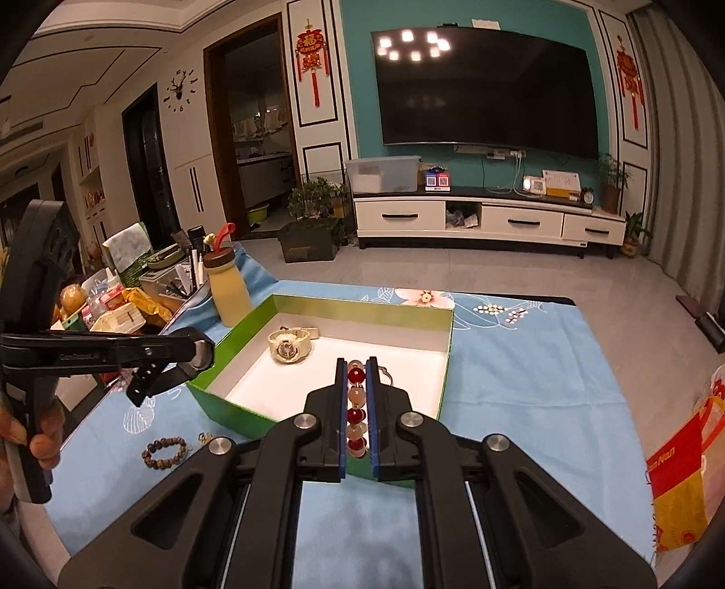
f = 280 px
1. The point at (461, 158) — depth?
roughly 1.73 m
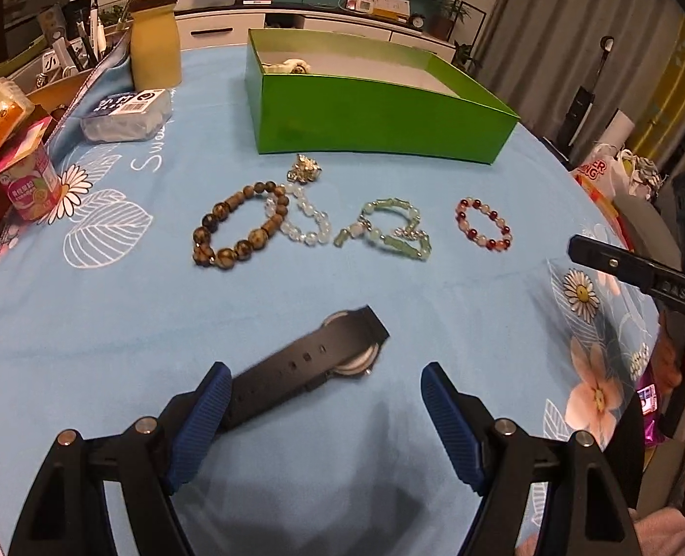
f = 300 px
2. The point at (462, 146) — depth?
roughly 0.28 m
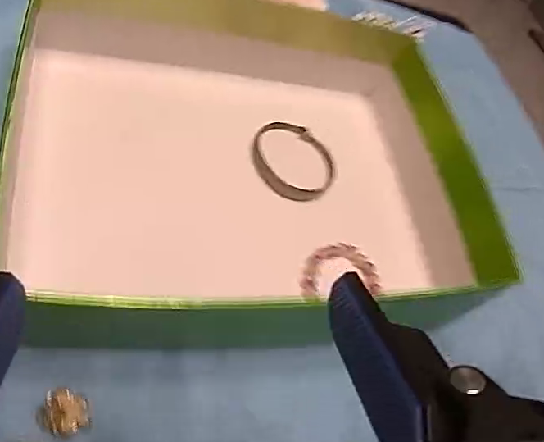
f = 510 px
3. The point at (115, 238) — depth?
roughly 0.26 m
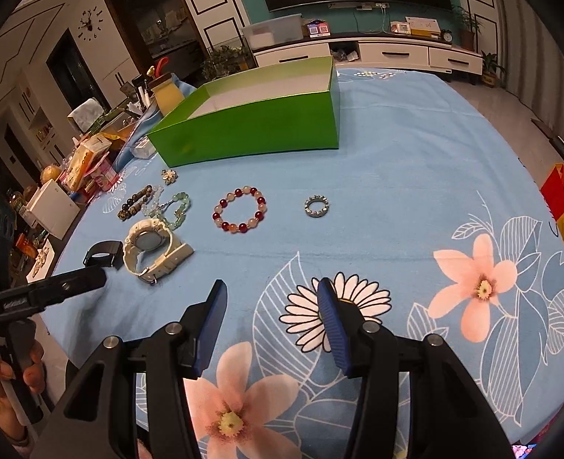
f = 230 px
4. The point at (313, 70) — depth?
roughly 0.33 m
